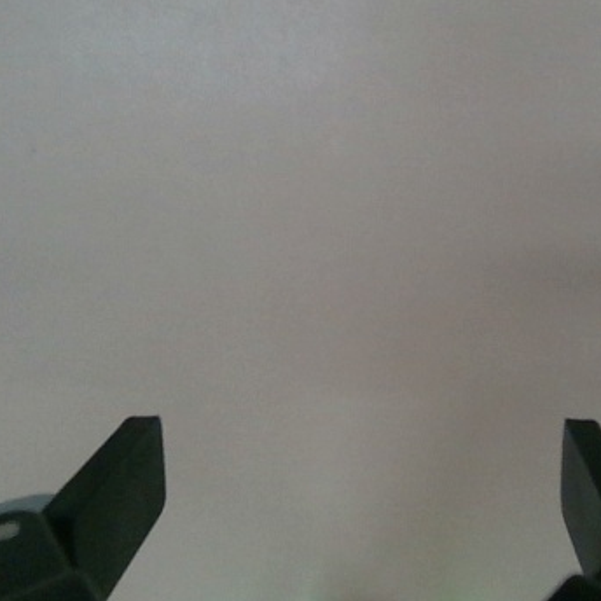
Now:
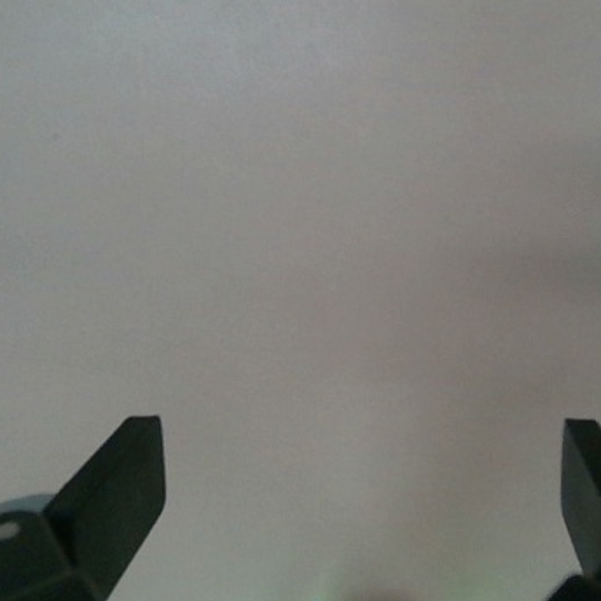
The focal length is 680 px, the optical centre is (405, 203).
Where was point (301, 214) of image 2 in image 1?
[277, 224]
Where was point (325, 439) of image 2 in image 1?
[306, 449]
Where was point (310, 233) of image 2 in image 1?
[286, 243]
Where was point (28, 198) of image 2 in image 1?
[6, 213]
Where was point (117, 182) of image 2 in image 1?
[94, 196]
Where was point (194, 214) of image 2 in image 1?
[171, 226]
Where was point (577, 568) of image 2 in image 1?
on the gripper
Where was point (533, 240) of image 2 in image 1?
[508, 247]
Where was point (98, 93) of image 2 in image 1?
[74, 107]
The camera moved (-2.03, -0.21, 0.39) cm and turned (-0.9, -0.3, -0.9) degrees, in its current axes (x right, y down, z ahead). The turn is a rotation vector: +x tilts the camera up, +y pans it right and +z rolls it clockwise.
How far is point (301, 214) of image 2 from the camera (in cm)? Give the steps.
Match in image 1: (277, 224)
Lens distortion: small
Corrected for the turn = (277, 224) rotated by (0.9, 0.3, 0.9) degrees = (280, 211)
Parallax in x = 280 - 301 = -21 px
Pixels from centre = 280 - 405 = -125 px
Depth = (focal length · move right - pixels from centre · move ahead) / parallax = (680 · (-2.03) - (-125) · 0.39) / (-21) = (-1380.4 - (-48.75)) / (-21) = -1331.65 / (-21) = 63.4 cm
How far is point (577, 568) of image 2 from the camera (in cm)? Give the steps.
Match in image 1: it moves with the camera, so can't triangulate
Depth by eye ≈ 69.8 cm
